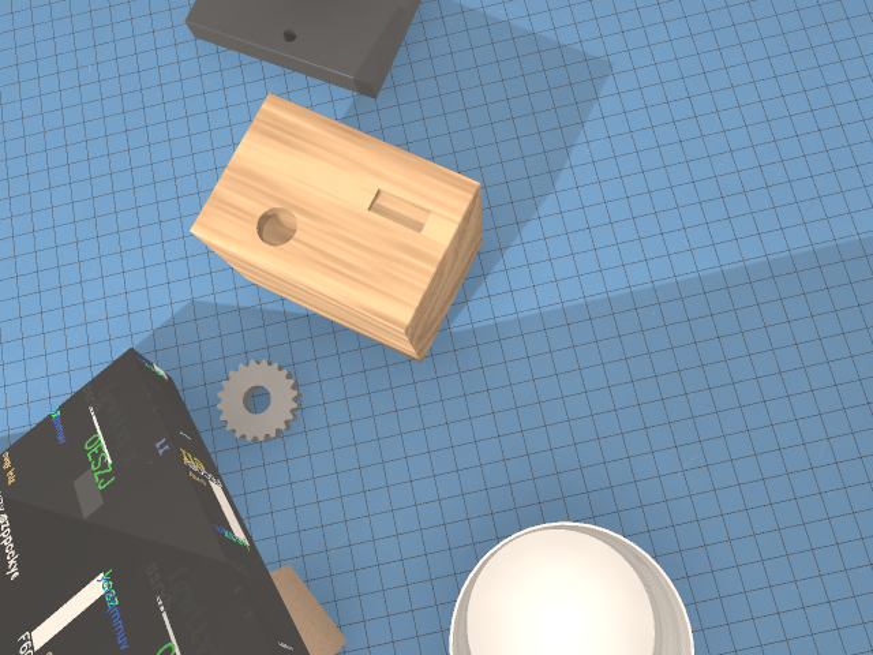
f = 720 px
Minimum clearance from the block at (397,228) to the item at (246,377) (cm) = 3
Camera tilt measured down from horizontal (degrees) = 77
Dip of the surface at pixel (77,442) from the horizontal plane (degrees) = 29
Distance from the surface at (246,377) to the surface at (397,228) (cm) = 11
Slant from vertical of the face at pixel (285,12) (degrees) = 90
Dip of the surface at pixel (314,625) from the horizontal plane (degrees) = 90
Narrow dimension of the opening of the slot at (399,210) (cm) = 1
